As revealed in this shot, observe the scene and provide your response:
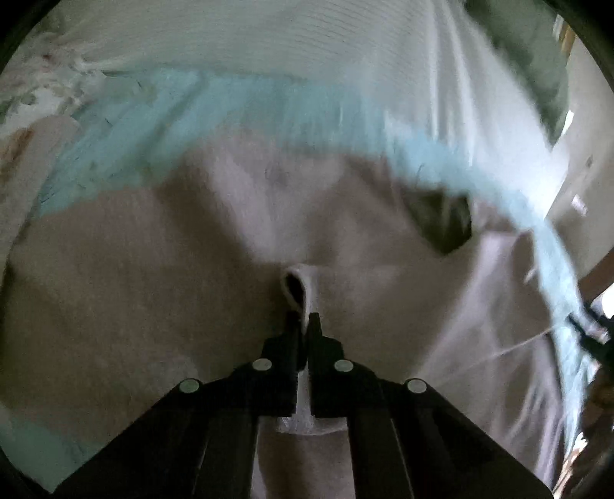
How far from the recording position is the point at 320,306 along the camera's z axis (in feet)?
0.447

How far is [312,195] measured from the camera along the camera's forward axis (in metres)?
0.184

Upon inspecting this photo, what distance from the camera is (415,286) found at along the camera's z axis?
0.533 feet

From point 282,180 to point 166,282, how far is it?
117mm

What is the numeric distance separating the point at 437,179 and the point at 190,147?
0.303 m

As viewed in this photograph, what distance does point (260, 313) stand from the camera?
0.412ft

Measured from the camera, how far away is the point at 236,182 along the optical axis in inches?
6.57

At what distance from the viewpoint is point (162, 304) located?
0.111 m

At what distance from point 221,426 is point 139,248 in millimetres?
116

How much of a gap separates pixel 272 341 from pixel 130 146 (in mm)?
199

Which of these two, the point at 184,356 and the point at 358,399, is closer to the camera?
the point at 358,399

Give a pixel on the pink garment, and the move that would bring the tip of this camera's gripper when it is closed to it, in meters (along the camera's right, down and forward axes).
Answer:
(184, 276), offset (-0.067, -0.023, -0.009)

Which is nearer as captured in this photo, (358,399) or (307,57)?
(358,399)

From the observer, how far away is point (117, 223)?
0.395ft

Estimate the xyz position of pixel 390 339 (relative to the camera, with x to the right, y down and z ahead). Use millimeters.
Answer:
(55, 53, 137)

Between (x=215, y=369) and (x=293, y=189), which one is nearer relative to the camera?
(x=215, y=369)

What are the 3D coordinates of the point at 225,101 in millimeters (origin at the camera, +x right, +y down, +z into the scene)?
(-84, -169, 206)

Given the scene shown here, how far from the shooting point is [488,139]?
1.064ft
